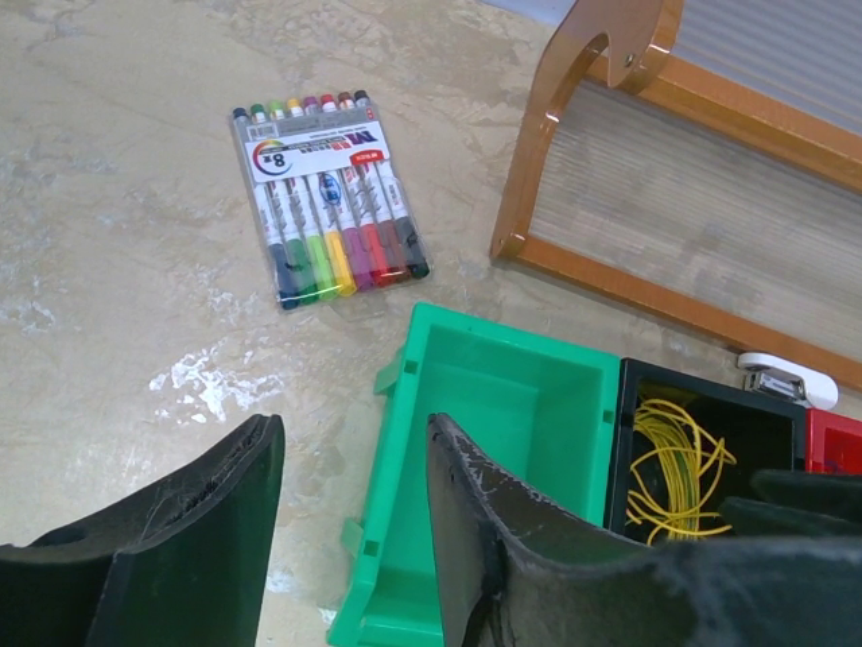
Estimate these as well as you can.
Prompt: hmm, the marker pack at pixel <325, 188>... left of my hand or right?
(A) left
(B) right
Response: A

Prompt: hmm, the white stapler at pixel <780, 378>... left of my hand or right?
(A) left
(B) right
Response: B

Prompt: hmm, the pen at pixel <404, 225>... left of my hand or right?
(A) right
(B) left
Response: A

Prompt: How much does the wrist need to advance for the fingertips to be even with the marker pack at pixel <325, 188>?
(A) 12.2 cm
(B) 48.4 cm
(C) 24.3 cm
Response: C

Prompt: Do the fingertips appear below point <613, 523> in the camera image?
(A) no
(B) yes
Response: A

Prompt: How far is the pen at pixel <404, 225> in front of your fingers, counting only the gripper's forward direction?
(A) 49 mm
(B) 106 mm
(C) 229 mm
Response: C

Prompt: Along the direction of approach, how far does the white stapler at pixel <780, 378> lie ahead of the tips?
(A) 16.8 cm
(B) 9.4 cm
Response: A

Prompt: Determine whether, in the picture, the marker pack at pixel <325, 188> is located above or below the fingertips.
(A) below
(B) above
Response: B

